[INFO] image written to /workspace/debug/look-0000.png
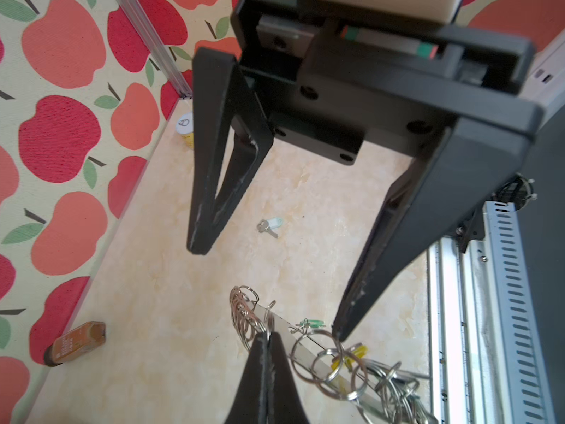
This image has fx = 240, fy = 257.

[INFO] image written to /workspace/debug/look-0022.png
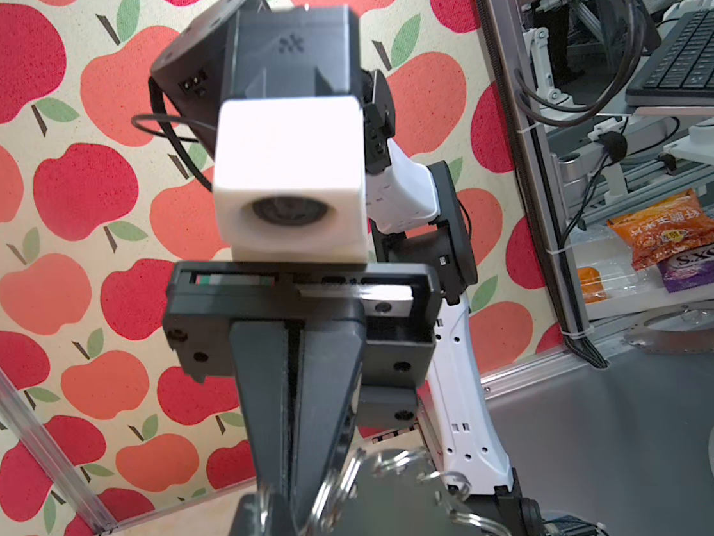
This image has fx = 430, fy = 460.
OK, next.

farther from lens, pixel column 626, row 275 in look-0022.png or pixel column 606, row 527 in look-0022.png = pixel column 626, row 275 in look-0022.png
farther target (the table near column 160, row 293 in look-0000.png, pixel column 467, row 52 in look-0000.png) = table near column 160, row 293 in look-0000.png
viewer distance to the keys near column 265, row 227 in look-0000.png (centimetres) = 51.2
